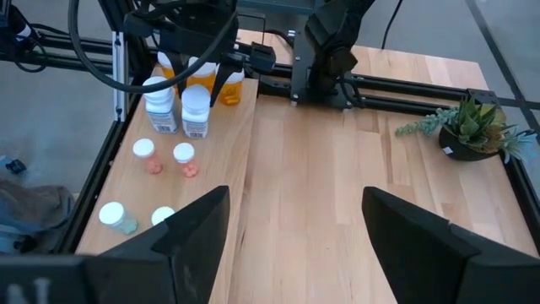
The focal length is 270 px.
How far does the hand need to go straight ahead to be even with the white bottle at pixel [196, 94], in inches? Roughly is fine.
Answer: 11 inches
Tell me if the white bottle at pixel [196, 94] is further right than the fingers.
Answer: no
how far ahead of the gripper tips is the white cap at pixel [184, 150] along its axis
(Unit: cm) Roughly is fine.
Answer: 24 centimeters
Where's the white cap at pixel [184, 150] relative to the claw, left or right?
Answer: left
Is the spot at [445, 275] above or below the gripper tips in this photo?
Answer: below
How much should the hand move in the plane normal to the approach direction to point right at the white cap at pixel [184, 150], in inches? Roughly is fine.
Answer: left: 5 inches and down: 3 inches
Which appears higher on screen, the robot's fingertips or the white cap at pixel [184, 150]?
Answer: the white cap at pixel [184, 150]
